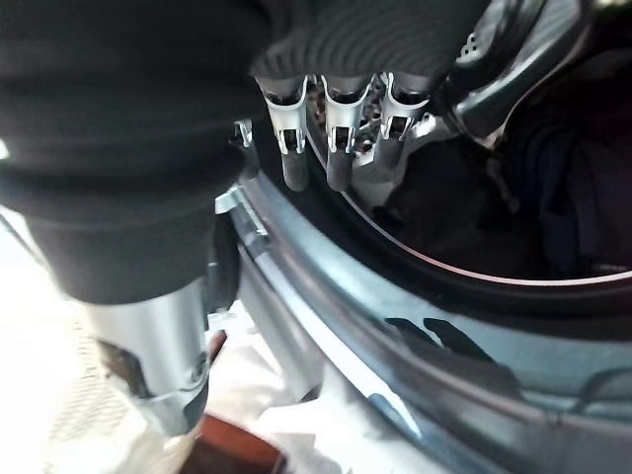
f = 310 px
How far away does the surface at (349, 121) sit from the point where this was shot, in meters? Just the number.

0.145

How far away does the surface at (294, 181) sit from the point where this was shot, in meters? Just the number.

0.173

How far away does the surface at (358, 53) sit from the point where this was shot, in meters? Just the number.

0.068

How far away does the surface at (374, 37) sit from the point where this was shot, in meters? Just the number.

0.064

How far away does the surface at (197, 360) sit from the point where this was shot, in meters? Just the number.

0.087

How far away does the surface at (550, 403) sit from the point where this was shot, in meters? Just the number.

0.126

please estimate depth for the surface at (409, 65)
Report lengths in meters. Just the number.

0.074

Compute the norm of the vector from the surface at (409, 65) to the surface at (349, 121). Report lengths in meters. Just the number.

0.073

